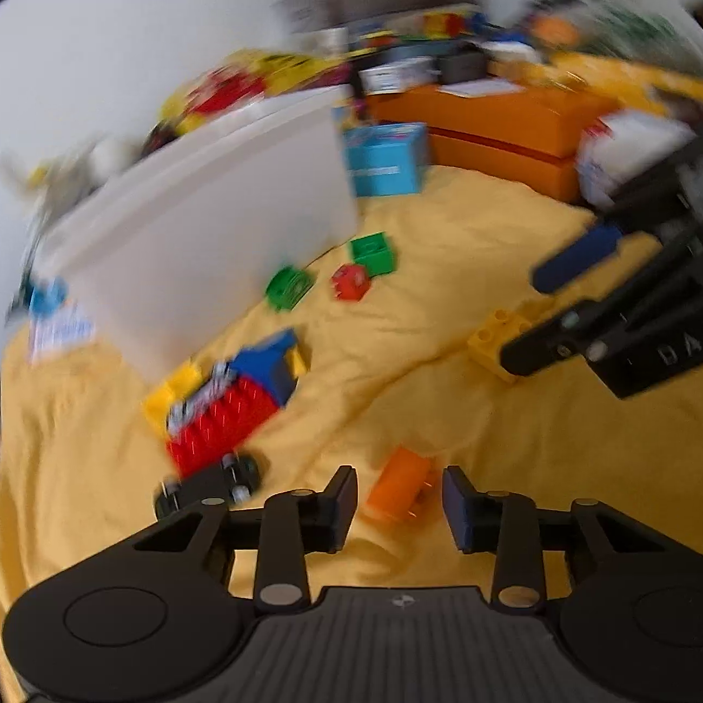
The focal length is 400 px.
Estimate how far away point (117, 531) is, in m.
0.199
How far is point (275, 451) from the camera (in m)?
0.222
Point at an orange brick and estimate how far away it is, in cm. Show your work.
Location: (399, 484)
Edge pixels: (383, 528), (419, 454)
Span in pixels = √((419 - 383)² + (528 - 454)²) = 82 px
True span ≈ 3.9 cm
Distance from the camera = focal length × true span / span in pixels = 400 × 3.9 / 82 = 19.0 cm
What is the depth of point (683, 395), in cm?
18.8
